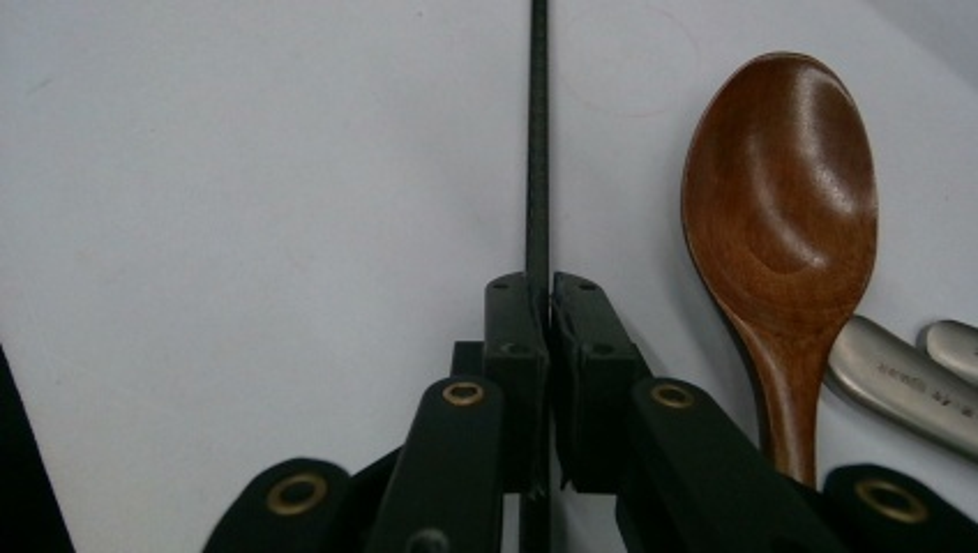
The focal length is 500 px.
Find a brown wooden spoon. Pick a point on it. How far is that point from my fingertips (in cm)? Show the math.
Where the fingertips would meet: pixel (527, 314), depth: about 11.2 cm
Brown wooden spoon: pixel (778, 183), depth: about 11.1 cm
Forward = object depth - fingertip depth = 11.1 - 11.2 = -0.1 cm
Right of the fingertips: about 5.6 cm
Down from the fingertips: about -2.9 cm
Distance = sqrt(forward^2 + right^2 + down^2) = sqrt((-0.1)^2 + 5.6^2 + (-2.9)^2) = 6.3 cm
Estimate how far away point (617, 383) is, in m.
0.07
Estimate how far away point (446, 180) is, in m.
0.13
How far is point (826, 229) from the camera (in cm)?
10.8
